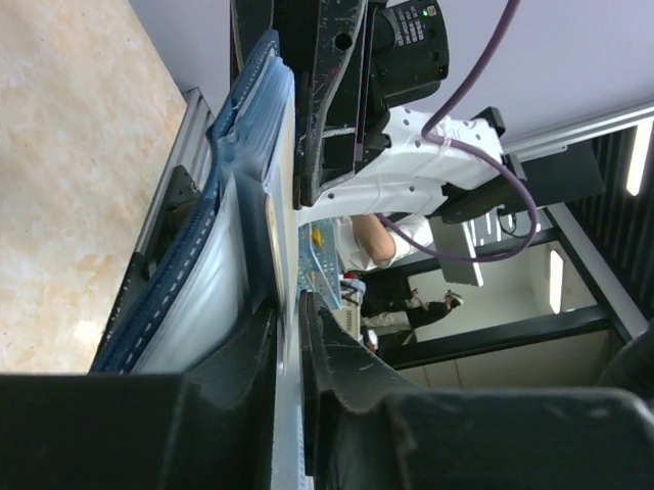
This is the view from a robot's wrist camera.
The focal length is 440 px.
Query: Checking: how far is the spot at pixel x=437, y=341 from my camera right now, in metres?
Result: 4.442
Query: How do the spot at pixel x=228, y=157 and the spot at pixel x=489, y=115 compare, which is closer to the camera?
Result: spot at pixel x=228, y=157
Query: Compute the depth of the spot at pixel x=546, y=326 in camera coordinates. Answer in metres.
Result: 4.322
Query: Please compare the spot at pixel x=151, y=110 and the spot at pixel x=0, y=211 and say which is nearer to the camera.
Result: spot at pixel x=0, y=211
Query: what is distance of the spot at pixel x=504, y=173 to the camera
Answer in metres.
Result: 0.472
